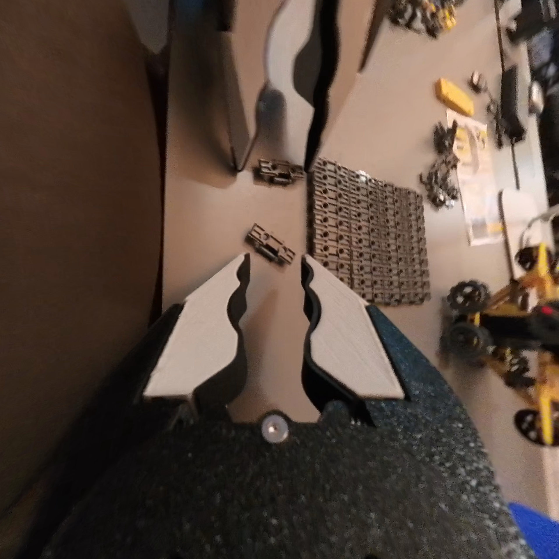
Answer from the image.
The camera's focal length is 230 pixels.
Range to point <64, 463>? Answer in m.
0.090 metres.
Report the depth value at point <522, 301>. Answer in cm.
27.4 centimetres.
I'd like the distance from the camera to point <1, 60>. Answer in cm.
7.7 centimetres.
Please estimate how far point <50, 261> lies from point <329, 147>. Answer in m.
0.210 metres.
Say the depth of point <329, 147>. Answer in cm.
20.9 centimetres.
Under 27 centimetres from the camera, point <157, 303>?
Yes.
